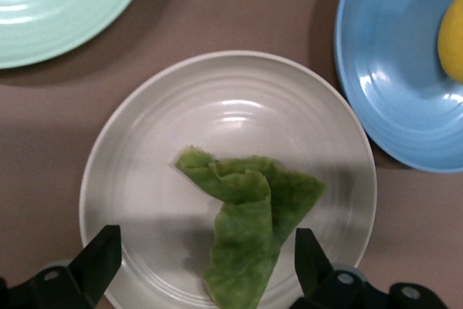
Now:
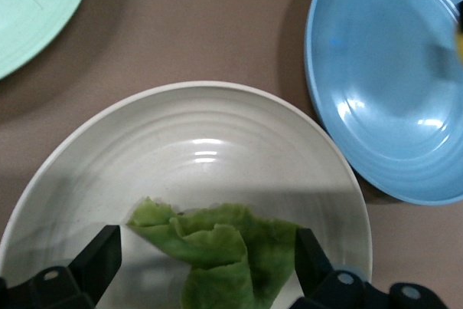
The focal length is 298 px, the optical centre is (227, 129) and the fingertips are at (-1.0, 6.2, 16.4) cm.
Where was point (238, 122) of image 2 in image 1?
[270, 88]
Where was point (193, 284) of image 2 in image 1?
[224, 216]
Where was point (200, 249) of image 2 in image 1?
[232, 189]
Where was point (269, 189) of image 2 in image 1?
[292, 147]
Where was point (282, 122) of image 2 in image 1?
[308, 90]
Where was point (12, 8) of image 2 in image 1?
out of view
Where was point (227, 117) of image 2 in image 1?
[261, 83]
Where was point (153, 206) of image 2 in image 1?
[195, 153]
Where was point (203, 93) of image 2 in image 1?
[242, 61]
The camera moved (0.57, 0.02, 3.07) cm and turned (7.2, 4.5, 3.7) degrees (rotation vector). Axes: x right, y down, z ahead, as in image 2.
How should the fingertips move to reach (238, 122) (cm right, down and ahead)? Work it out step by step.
Same point in image 1: (270, 88)
Lens distortion: small
Corrected for the turn = (270, 88) rotated by (-7.2, -4.5, -3.7) degrees = (245, 124)
Shift in x = 245 - 238 = 7 px, too small to triangulate
Depth ~ 18.0 cm
Right of the camera = (x - centre x) * depth / focal length = (238 - 227) * 18.0 / 298 = 0.7 cm
Down from the camera = (y - centre y) * depth / focal length = (122 - 129) * 18.0 / 298 = -0.4 cm
From the fingertips = (right, down, depth) - fingertips = (0.7, -0.4, 18.0) - (-1.0, 6.2, 16.4) = (1.7, -6.6, 1.6) cm
Between the fingers? no
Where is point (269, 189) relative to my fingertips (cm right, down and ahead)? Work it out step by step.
Same point in image 1: (292, 147)
Lens distortion: small
Corrected for the turn = (292, 147) rotated by (-7.2, -4.5, -3.7) degrees = (271, 181)
Shift in y = 181 - 189 = -8 px, too small to triangulate
Depth ~ 18.8 cm
Right of the camera = (x - centre x) * depth / focal length = (269 - 227) * 18.8 / 298 = 2.6 cm
Down from the camera = (y - centre y) * depth / focal length = (189 - 129) * 18.8 / 298 = 3.8 cm
From the fingertips = (right, down, depth) - fingertips = (2.6, 3.8, 18.8) - (-1.0, 6.2, 16.4) = (3.6, -2.4, 2.4) cm
Between the fingers? no
